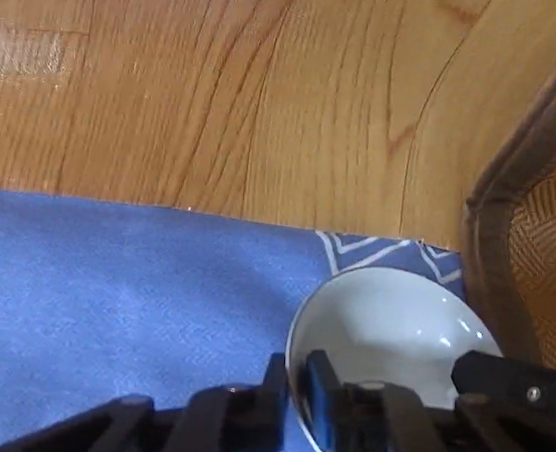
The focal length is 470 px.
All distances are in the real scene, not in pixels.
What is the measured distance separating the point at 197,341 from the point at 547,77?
210mm

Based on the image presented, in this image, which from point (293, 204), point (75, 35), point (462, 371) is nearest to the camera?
point (462, 371)

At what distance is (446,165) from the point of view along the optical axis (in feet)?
0.85

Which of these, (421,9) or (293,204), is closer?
(421,9)

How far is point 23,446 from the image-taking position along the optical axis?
0.07m

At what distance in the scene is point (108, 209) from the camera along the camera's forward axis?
0.20m

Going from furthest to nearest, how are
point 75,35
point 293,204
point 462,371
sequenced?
point 293,204 → point 75,35 → point 462,371

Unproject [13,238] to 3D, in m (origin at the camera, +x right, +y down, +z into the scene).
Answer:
(-0.109, 0.004, 0.173)

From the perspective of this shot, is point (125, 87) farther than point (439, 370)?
Yes

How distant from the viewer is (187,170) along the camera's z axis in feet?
0.73

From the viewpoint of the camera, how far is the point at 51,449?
73 mm

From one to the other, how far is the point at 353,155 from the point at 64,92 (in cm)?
15.1

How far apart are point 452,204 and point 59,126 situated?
21.4 cm

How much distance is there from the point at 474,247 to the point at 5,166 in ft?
0.81

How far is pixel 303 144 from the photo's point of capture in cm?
23.9

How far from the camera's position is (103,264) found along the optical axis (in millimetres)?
179

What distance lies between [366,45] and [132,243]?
0.463ft

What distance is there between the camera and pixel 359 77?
0.23 meters

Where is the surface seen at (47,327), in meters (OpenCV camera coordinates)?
(-0.085, 0.036, 0.156)

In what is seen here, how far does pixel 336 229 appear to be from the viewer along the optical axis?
0.24 metres

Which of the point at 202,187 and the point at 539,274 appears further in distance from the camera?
the point at 539,274

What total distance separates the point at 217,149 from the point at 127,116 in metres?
0.05

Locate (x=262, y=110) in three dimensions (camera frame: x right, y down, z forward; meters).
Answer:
(-0.008, -0.057, 0.230)
